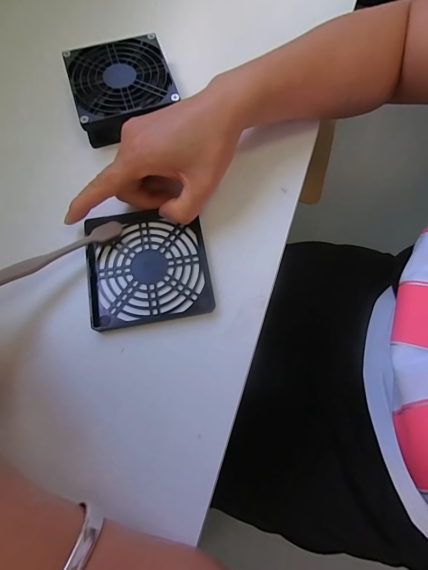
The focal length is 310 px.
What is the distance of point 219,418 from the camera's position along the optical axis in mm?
235

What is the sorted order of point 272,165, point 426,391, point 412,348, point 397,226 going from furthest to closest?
point 397,226
point 272,165
point 412,348
point 426,391

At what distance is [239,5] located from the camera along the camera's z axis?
1.536 ft

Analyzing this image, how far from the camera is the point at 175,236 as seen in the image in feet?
0.894

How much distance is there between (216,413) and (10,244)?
0.457 m

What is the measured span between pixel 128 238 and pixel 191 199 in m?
0.069

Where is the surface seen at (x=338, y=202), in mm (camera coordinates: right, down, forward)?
(344, -228, 870)

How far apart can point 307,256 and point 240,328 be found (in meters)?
0.310

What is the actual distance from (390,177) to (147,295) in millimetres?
788

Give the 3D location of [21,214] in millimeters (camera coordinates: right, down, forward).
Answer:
(-317, -116, 515)

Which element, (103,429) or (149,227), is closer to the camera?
(103,429)

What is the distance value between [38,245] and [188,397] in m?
0.433

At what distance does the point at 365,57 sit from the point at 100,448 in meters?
0.370

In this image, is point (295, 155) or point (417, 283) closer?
point (417, 283)

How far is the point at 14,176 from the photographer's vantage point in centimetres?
50.0

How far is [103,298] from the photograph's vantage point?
0.253 m

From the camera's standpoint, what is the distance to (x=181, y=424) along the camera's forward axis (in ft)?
0.752

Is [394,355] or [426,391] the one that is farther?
[394,355]

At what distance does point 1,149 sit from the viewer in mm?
479

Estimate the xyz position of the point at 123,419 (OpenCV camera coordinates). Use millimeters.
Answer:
(-65, 96, 223)

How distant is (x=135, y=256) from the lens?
26.6cm

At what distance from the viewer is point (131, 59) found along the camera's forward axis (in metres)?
0.295

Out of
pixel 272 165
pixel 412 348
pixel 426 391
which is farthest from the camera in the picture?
pixel 272 165
